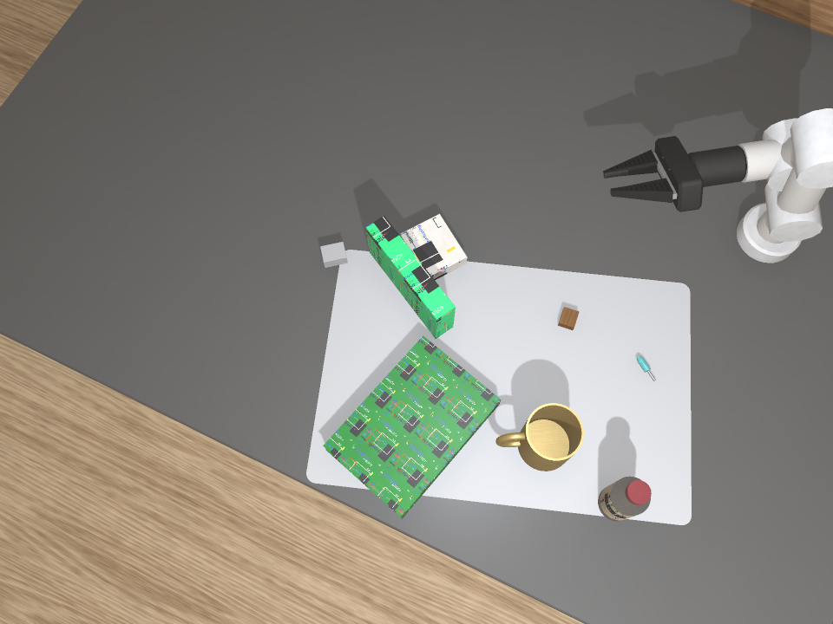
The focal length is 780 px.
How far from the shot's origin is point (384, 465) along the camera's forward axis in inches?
43.17

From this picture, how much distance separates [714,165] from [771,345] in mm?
306

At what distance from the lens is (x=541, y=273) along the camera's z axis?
123.0cm

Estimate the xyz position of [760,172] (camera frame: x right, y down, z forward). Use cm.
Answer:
(47.6, -19.3, 107.8)

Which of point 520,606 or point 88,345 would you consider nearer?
point 88,345

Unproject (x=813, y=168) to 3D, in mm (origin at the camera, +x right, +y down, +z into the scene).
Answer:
(498, -180, 977)

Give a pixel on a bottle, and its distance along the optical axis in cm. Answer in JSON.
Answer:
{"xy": [625, 498], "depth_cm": 100.3}

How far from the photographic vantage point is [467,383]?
3.727 feet

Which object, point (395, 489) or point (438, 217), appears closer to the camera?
point (395, 489)

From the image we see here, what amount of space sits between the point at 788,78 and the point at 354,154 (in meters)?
0.76

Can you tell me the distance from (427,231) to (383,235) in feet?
0.32

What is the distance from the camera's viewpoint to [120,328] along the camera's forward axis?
120.5cm

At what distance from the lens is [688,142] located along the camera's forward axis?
51.56 inches

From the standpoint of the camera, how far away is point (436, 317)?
1.11 m

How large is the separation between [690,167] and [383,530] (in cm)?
110.6

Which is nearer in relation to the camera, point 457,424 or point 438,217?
point 457,424

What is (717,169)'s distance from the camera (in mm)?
1077

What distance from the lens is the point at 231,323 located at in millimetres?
1206

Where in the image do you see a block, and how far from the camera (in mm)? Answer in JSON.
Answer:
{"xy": [333, 254], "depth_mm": 1219}
